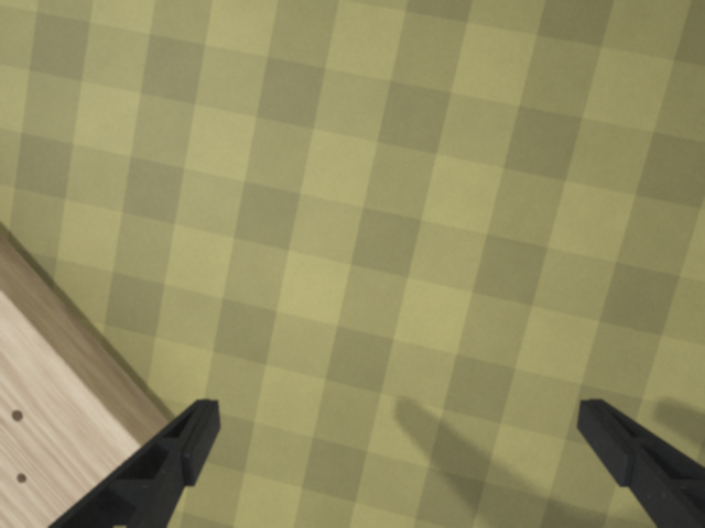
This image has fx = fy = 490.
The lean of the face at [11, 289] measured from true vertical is 0°.
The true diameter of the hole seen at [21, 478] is 0.4 cm.
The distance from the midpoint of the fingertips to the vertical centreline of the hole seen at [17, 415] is 14.5 cm.
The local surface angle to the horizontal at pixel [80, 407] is 0°.
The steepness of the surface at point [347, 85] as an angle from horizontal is 0°.
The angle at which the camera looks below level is 81°.
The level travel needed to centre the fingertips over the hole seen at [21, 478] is 15.2 cm.
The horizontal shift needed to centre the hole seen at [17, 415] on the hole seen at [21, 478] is 2.5 cm.
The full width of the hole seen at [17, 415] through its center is 0.5 cm.
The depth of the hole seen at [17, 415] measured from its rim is 0.3 cm.
